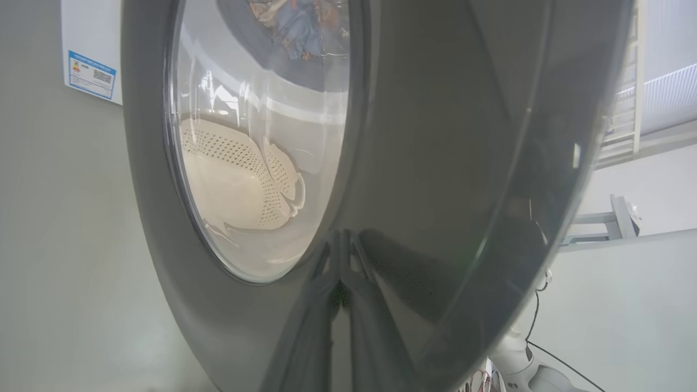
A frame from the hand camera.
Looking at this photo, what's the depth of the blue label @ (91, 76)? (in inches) 15.8 inches
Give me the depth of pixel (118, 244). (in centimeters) 47.6 centimeters
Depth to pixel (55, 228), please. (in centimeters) 42.3 centimeters
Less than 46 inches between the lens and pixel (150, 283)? Yep
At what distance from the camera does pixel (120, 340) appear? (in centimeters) 43.1 centimeters
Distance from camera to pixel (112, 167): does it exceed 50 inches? Nope
